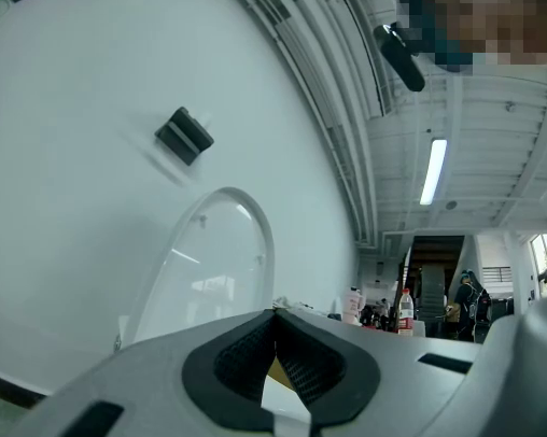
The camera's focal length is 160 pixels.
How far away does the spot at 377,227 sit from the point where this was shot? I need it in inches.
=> 132.5 inches
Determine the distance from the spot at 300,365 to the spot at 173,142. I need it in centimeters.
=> 64.6 centimeters
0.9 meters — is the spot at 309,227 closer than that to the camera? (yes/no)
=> no
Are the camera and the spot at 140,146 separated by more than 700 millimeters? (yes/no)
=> no
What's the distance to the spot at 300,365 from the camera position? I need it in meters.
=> 0.070 meters
